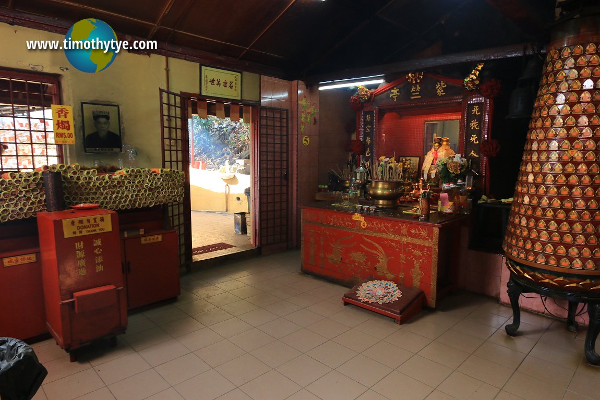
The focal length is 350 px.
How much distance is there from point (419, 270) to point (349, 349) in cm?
128

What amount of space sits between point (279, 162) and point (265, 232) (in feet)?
4.14

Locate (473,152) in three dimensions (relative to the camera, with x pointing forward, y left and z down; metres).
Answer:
(4.96, -2.45, -0.68)

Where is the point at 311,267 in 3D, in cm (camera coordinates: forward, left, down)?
(496, -17, 96)

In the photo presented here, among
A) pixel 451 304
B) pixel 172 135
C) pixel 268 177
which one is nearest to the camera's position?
pixel 451 304

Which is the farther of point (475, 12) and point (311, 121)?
point (311, 121)

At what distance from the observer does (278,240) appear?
250 inches

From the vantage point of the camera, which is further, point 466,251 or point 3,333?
point 466,251

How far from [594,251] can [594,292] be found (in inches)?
13.3

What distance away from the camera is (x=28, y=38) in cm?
361

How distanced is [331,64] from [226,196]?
5.77 metres

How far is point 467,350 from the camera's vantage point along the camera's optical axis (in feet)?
10.0

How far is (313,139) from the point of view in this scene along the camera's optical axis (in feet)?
21.4

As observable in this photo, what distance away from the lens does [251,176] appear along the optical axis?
20.1 feet

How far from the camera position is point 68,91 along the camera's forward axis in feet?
12.8

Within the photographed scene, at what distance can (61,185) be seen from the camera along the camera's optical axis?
311 centimetres

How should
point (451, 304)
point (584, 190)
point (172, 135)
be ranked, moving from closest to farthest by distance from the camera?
point (584, 190)
point (451, 304)
point (172, 135)

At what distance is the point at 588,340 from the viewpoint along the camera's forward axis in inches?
113

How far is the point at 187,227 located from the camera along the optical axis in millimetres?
5137

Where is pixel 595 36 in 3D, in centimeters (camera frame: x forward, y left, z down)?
(266, -223, -124)

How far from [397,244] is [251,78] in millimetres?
3544

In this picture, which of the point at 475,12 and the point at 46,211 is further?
the point at 475,12

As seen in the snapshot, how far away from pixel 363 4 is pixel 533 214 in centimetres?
357
